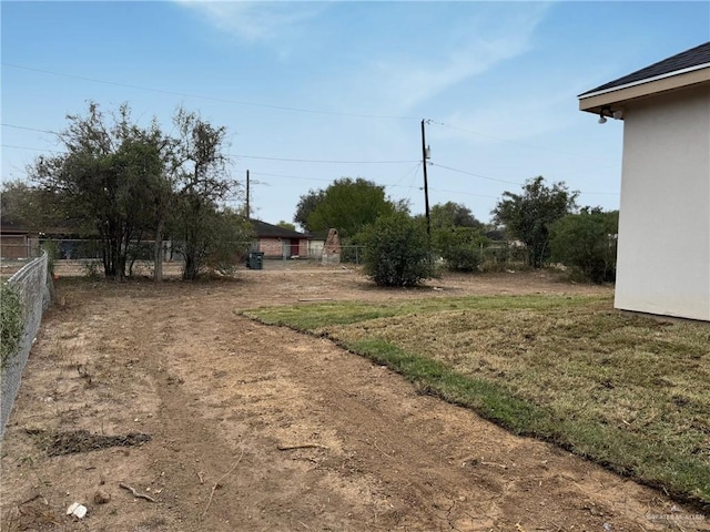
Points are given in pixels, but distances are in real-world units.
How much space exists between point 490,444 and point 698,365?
8.31 ft

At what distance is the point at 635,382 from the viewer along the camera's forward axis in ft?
14.2

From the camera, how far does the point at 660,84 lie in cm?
602

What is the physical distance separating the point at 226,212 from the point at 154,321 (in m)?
9.14

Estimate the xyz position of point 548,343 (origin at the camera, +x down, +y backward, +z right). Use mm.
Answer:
(877, -5695, 2203)

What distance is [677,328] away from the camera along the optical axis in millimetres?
5820

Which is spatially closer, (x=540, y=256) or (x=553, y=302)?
(x=553, y=302)

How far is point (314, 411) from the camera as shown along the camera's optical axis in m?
4.24

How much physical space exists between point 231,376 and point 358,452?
2378mm

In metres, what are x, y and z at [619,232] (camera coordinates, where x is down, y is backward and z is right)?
(-0.47, -6.99, 3.70)

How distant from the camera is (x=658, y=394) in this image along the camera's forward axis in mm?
4039

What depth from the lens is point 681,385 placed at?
13.7 ft

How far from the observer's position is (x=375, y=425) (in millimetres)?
3951

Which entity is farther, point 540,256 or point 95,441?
point 540,256

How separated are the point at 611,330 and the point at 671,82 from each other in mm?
3016

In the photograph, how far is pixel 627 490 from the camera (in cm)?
287

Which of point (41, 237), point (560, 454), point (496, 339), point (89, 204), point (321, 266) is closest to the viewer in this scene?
point (560, 454)

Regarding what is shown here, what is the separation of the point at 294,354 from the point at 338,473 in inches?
132

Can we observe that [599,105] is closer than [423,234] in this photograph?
Yes

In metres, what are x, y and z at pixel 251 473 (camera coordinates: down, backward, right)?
(1.31, -3.15, -0.65)

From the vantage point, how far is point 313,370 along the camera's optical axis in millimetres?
5570

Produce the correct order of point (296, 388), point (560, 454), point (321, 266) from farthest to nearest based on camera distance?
1. point (321, 266)
2. point (296, 388)
3. point (560, 454)

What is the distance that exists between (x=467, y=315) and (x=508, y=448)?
4.43 m
